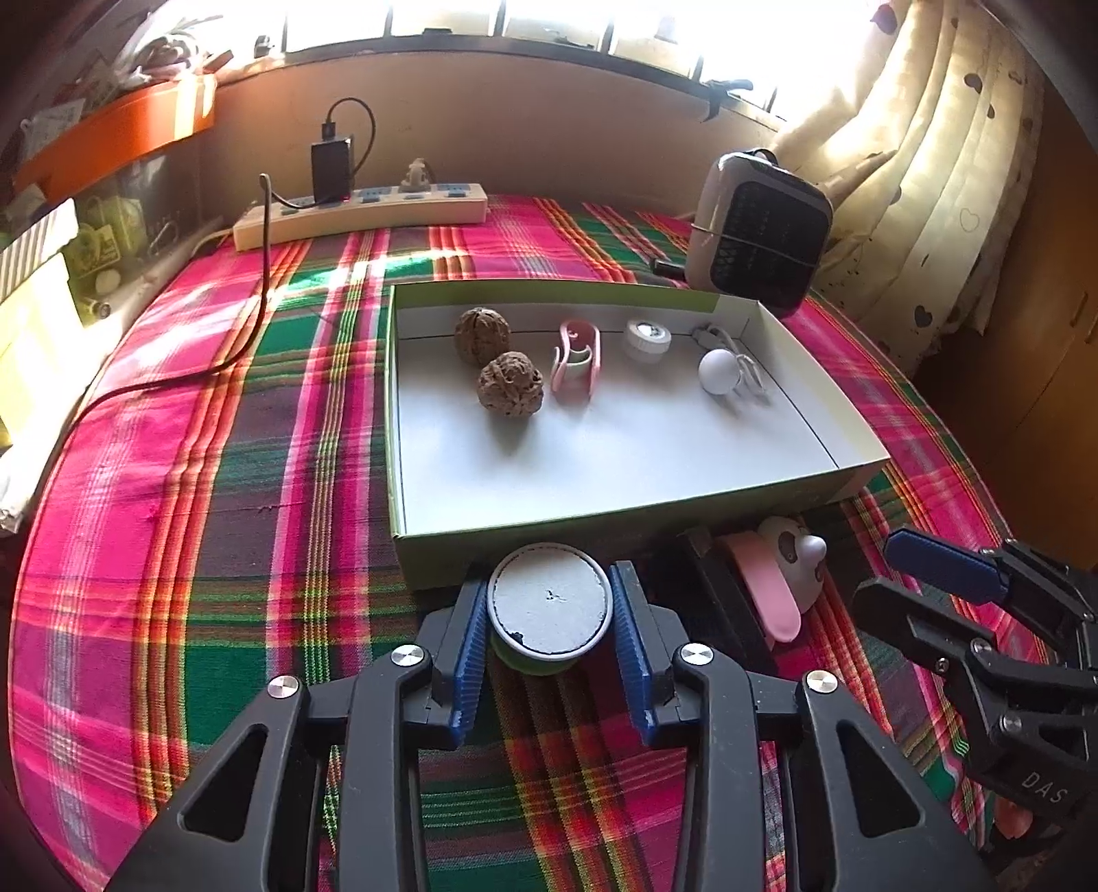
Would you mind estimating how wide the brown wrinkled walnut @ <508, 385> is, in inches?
1 in
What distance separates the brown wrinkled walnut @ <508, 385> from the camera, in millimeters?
169 mm
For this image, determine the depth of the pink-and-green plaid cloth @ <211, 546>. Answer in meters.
0.12 m
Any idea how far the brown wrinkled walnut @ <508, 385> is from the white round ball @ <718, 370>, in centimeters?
12 cm
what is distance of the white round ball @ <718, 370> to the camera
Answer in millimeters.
217 mm
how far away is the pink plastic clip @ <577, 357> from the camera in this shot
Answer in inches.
8 in
